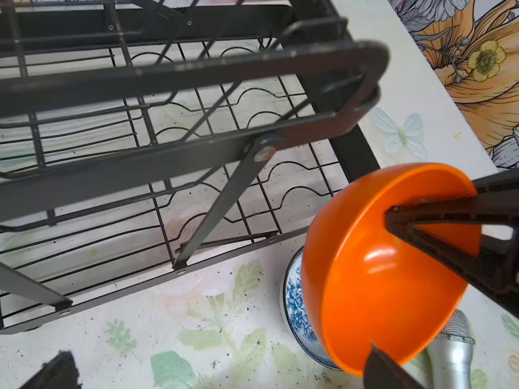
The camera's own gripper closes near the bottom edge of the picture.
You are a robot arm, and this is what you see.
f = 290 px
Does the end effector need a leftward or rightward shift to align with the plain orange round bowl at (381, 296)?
right
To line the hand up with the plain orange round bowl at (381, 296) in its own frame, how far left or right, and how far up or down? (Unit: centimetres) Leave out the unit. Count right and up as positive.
(11.5, -6.1)
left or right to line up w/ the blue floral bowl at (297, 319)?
right
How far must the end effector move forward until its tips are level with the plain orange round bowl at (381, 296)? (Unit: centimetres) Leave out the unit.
9.5
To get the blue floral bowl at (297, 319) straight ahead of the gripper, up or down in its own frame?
down
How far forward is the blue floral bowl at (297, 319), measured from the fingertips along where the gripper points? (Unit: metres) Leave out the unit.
0.166
